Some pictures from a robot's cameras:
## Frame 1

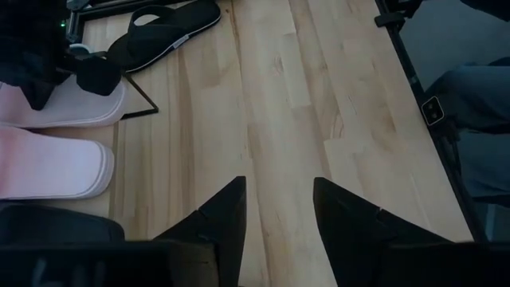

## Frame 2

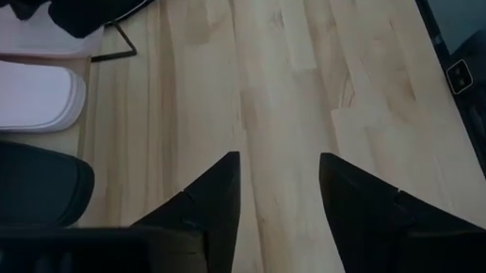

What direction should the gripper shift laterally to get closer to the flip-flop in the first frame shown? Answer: left
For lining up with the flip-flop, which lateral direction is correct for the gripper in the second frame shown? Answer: left
